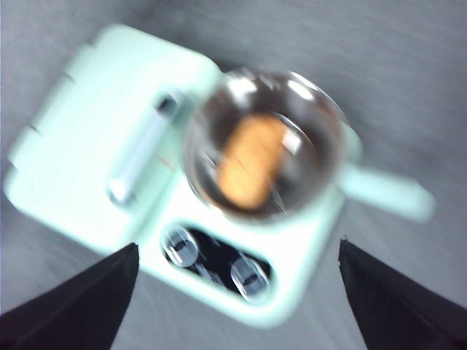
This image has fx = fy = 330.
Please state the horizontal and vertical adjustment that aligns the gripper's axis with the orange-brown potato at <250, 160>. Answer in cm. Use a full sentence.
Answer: The sideways and vertical offset from the gripper's axis to the orange-brown potato at <250, 160> is 1.0 cm to the right and 2.6 cm down.
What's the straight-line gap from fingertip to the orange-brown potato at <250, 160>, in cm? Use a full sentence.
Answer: From the end effector fingertips to the orange-brown potato at <250, 160> it is 18.3 cm.
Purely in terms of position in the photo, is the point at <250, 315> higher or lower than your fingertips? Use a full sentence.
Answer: In the photo, the point at <250, 315> appears lower than the fingertips.
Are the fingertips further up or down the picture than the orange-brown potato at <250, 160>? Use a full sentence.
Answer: In the picture, the fingertips appear further down.
